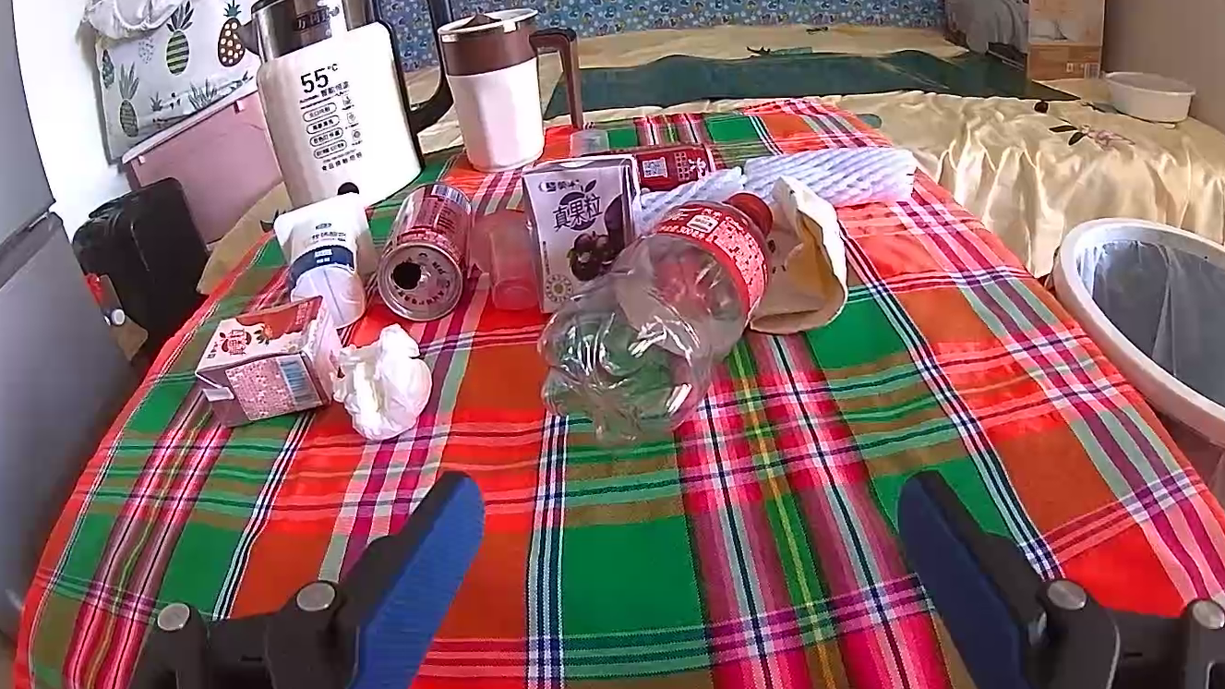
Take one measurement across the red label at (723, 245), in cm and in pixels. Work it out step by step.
Actual size ≈ 4.9 cm
Opposite edges: (679, 207), (765, 283)
Size in the image = √((765 - 679)² + (283 - 207)²) = 115 px
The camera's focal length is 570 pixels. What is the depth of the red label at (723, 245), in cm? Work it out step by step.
Depth = focal length · actual size / size in the image = 570 · 4.9 / 115 = 24.3 cm
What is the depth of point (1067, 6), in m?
1.02
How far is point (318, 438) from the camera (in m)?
0.22
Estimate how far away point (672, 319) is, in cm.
19.9
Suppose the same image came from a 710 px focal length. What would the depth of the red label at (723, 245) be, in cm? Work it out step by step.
Depth = focal length · actual size / size in the image = 710 · 4.9 / 115 = 30.3 cm
